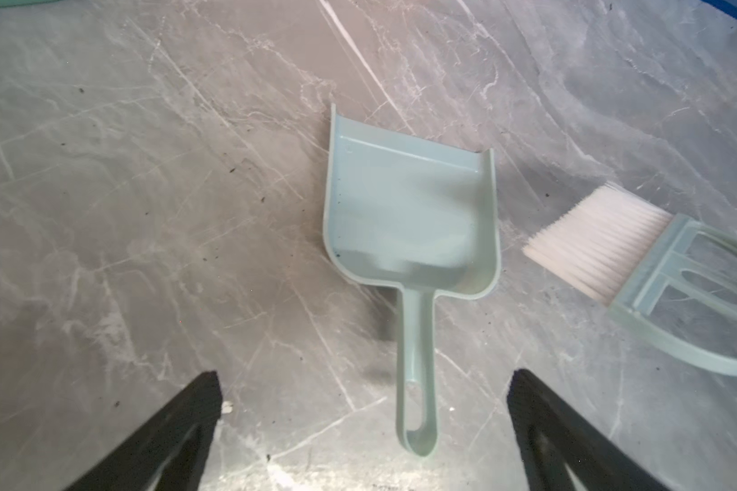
Is the dustpan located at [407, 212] sitting left or right of the fingertips? Tell me briefly.
Hmm, right.
From the fingertips, how far forward (along the gripper axis) is the dustpan? Tell me briefly.
13.4 cm in the pointing direction.
